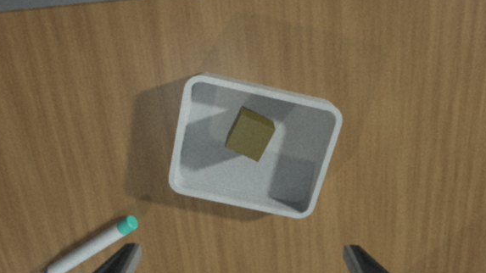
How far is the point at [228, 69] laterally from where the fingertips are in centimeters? left 1.2
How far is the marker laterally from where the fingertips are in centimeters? left 14.1
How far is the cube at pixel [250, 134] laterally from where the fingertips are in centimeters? right 0.5
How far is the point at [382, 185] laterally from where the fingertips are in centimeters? right 12.3
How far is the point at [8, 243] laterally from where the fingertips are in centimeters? left 22.5
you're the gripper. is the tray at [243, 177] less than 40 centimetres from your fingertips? yes
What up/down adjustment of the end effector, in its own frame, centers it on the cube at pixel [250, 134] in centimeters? up 0.8
